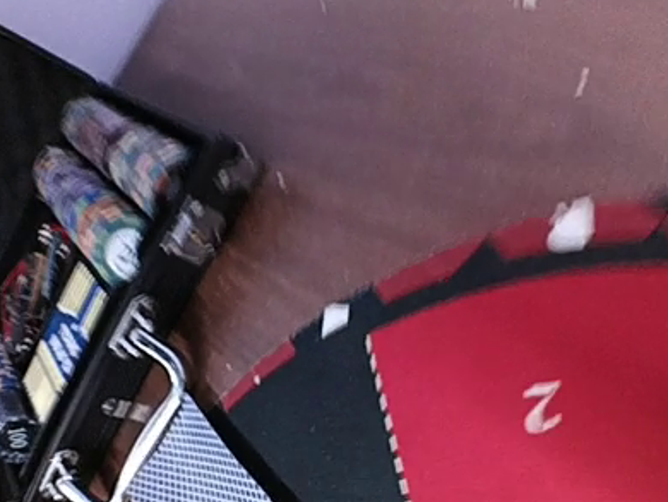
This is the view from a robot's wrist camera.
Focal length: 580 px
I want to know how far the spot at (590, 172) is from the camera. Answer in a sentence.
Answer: The distance between the lens and the spot at (590, 172) is 17.8 cm.
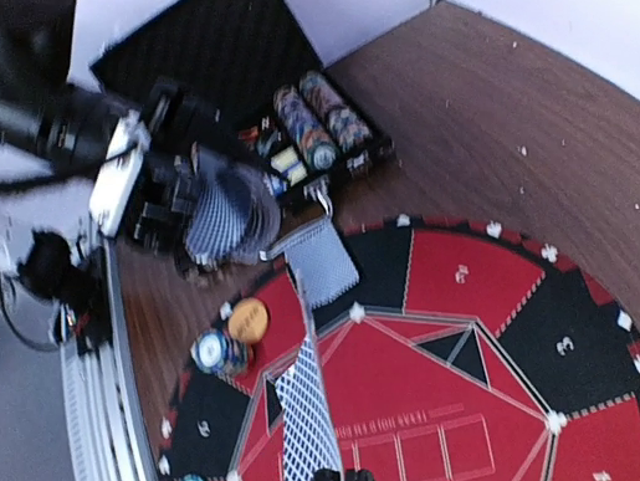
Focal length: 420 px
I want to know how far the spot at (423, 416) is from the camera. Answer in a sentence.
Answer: The distance between the lens and the spot at (423, 416) is 32.0 cm.
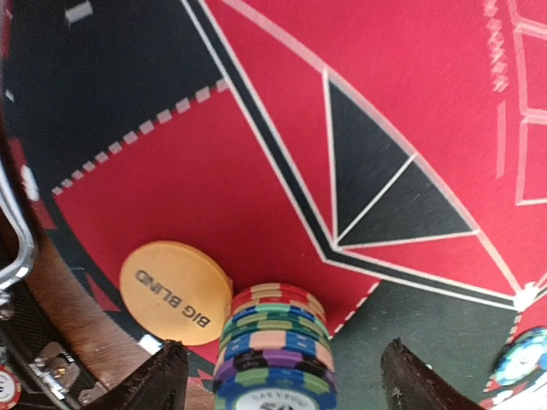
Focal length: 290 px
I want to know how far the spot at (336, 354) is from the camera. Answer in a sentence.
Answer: The distance between the lens and the spot at (336, 354) is 11.5 cm.
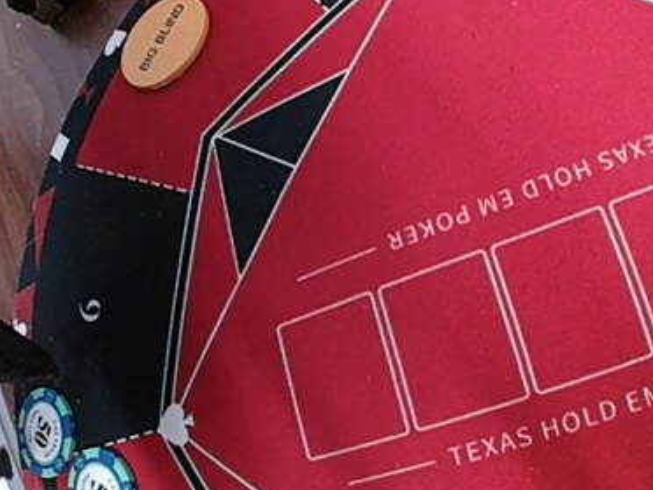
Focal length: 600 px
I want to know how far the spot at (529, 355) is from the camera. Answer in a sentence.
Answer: The distance between the lens and the spot at (529, 355) is 15.9 cm.
